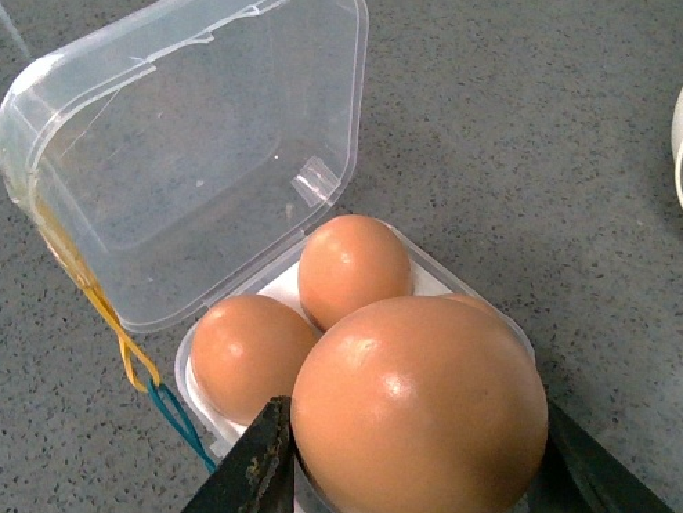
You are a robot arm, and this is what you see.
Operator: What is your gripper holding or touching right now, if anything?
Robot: Your gripper is holding a brown egg.
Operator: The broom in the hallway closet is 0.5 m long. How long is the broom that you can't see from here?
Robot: 0.5 m
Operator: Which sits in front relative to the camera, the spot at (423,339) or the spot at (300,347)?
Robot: spot at (423,339)
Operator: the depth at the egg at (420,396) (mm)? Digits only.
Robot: 78
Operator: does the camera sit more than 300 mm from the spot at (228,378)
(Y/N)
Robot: N
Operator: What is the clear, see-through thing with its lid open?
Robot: A plastic container
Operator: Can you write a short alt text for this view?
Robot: A gripper holds a brown egg above an open clear plastic container with more eggs on a speckled grey surface.
